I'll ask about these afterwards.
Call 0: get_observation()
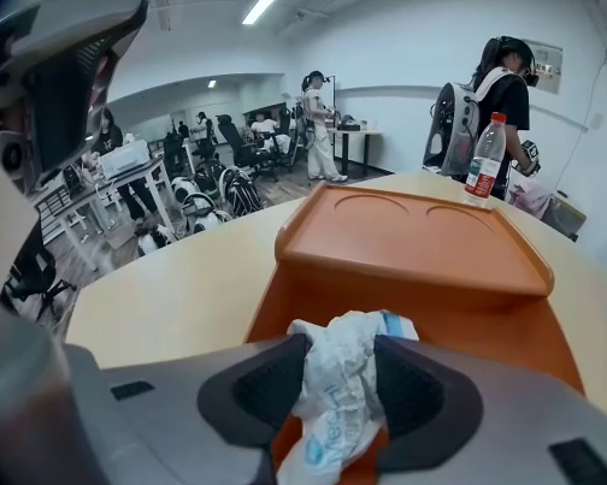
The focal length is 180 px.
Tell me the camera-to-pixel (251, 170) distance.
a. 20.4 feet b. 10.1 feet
b.
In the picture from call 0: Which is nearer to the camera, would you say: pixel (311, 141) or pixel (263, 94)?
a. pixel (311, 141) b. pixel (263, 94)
a.
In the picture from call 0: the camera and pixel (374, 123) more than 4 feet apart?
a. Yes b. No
a.
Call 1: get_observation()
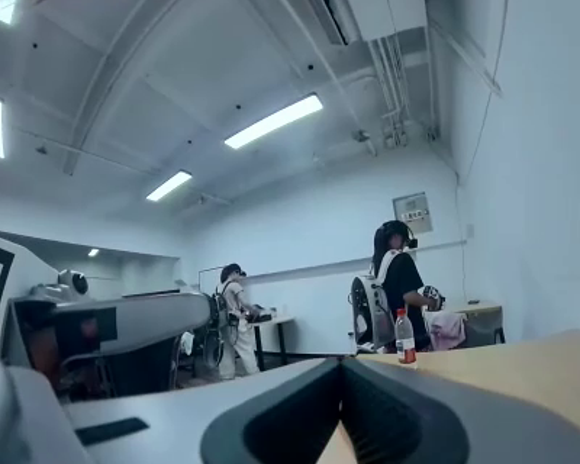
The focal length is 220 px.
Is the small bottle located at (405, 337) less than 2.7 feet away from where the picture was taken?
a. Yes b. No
a.
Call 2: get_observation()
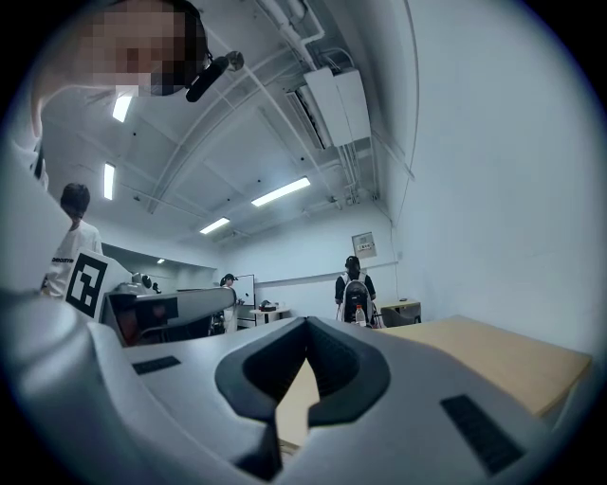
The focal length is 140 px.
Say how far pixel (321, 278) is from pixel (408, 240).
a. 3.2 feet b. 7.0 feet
b.
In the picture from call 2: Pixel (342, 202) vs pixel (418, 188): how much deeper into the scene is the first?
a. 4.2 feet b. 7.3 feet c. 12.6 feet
b.
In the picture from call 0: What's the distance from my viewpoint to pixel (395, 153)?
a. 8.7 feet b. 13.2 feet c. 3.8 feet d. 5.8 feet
a.
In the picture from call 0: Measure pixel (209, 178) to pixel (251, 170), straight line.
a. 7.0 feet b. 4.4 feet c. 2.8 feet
c.
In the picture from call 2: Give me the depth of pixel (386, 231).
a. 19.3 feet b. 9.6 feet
b.
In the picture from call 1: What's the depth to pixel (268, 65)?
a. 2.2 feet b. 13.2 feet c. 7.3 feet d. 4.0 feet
c.
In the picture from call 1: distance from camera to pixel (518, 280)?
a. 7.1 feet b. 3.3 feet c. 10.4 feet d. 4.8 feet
b.
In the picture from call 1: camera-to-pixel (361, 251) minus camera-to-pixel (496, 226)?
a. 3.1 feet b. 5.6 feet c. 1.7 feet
b.
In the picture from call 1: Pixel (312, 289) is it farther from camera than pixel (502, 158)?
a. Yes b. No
a.
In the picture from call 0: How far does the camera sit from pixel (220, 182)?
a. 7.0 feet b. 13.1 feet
a.
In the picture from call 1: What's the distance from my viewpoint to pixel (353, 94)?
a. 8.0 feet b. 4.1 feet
a.
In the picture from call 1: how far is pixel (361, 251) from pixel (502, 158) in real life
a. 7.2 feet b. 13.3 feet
a.
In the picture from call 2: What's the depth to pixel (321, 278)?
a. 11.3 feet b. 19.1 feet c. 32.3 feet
a.
